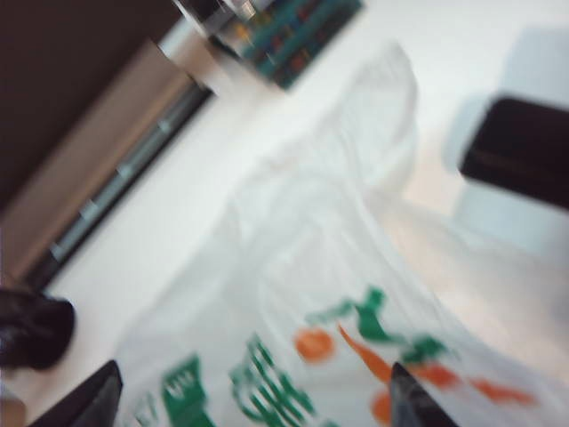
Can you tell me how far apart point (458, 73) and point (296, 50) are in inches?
6.87

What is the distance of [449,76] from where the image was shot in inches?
14.05

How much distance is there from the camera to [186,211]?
0.447m

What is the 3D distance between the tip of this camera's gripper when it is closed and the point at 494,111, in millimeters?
181

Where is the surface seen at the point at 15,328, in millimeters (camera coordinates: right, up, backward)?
(-286, -118, -418)

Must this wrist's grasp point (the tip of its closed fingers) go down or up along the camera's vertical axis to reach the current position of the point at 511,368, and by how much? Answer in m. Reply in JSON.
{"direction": "down", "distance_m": 0.058}

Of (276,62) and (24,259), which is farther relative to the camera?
(24,259)

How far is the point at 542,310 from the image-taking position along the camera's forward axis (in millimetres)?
261

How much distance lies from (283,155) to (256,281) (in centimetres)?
13.2

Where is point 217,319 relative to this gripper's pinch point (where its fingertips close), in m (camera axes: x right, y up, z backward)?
(-0.059, -0.058, -0.274)

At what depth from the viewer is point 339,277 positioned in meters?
0.327

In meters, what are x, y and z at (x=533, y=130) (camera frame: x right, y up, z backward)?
(0.114, 0.040, -0.191)

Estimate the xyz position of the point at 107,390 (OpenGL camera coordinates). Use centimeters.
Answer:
(-4.0, -3.8, -8.8)

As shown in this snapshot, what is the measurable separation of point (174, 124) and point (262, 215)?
0.675 ft

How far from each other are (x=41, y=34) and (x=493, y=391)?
1.821ft

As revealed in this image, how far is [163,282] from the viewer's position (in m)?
0.424

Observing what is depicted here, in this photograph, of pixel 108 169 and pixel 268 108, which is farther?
pixel 108 169

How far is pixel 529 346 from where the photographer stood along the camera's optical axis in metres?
0.257

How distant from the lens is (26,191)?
519 mm

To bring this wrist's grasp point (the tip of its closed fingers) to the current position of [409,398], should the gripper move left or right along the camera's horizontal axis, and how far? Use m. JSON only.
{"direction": "right", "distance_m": 0.034}

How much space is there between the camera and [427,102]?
357mm

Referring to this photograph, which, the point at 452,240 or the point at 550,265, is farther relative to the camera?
the point at 452,240

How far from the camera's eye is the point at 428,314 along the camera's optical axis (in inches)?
11.19

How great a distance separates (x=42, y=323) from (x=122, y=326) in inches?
3.68

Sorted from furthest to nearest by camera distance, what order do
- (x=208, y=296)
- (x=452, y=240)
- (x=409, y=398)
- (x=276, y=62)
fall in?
1. (x=276, y=62)
2. (x=208, y=296)
3. (x=452, y=240)
4. (x=409, y=398)

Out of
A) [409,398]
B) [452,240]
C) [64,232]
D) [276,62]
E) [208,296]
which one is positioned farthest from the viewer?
[64,232]

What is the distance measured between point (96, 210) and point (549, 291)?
0.499 meters
